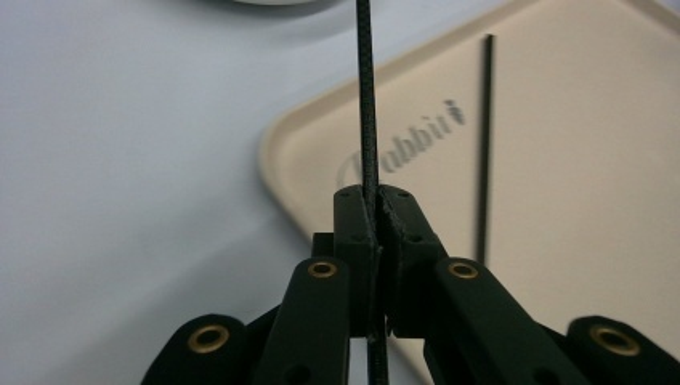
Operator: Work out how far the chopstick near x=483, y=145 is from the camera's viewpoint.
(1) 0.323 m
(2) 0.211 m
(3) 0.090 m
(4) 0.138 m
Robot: 2
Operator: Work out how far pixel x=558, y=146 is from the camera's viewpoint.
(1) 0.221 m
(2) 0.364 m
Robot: 1
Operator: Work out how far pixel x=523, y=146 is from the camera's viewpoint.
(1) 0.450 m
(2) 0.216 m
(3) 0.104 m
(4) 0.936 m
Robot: 2
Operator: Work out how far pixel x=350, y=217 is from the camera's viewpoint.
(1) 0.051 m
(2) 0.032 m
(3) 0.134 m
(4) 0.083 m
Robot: 4
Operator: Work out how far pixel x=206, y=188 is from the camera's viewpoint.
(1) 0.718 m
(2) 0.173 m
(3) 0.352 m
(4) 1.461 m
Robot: 2
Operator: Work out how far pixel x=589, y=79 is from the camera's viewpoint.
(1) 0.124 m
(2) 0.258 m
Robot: 2
